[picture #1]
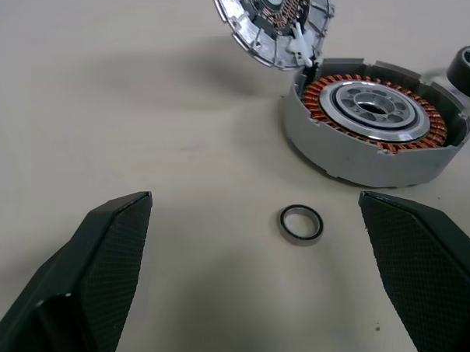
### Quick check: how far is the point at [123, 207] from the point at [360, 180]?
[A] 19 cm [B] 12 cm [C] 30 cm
B

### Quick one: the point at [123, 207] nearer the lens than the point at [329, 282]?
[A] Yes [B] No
A

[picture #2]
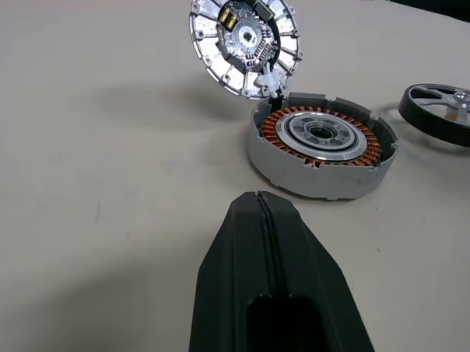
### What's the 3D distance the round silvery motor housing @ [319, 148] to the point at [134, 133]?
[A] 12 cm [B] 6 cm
A

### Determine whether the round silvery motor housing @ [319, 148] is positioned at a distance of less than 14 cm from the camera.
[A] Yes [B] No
B

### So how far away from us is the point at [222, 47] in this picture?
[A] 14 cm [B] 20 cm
B

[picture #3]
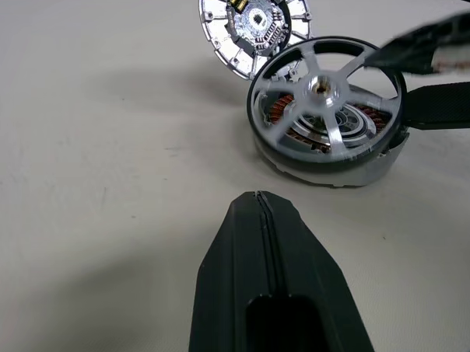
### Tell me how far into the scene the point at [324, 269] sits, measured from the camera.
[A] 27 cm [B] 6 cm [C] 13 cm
B

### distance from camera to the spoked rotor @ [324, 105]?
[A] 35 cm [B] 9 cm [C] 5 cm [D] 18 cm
D

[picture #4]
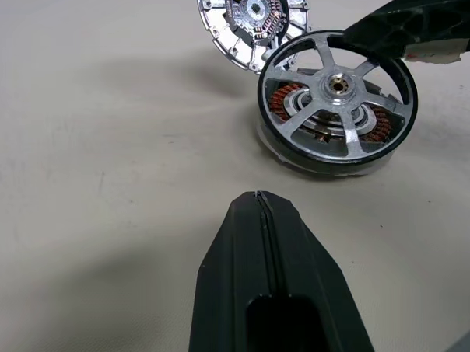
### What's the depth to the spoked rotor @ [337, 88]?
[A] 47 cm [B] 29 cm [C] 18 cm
C

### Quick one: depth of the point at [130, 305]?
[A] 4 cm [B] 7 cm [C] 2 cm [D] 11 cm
D

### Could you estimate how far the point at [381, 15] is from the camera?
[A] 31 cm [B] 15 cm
B

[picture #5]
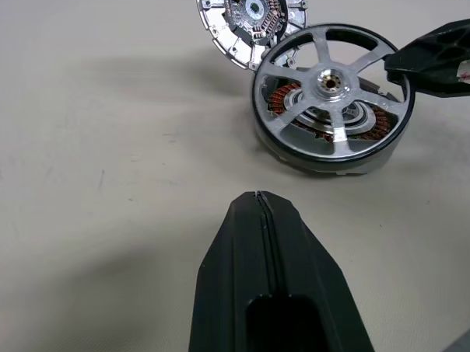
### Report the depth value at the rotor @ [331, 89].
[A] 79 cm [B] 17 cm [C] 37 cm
B

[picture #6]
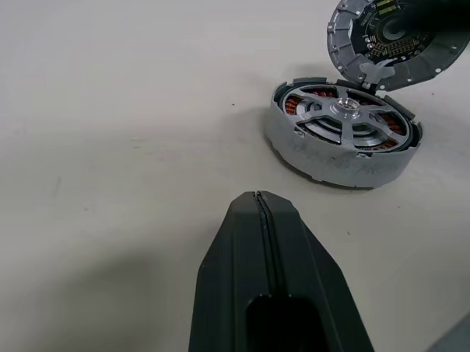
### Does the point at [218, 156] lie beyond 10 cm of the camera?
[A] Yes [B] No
A

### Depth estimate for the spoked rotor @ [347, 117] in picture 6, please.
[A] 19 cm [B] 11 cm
A

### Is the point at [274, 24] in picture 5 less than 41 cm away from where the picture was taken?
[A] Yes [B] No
A

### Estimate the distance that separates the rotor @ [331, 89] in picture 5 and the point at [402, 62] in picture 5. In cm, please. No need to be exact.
4 cm.

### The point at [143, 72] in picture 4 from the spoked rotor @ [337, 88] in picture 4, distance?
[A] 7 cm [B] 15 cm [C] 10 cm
B

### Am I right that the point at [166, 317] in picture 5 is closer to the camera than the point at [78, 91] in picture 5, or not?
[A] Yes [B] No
A

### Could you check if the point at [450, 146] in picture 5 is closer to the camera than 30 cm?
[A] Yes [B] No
A

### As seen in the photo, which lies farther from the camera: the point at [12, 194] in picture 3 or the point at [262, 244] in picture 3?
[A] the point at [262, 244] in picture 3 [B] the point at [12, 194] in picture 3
B

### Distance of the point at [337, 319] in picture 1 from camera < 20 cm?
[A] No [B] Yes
B

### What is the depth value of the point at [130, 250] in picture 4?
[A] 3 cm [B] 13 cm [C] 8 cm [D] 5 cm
B

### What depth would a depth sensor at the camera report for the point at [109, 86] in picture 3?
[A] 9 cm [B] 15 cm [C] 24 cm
C

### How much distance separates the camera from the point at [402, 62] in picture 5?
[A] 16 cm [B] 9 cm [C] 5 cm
A

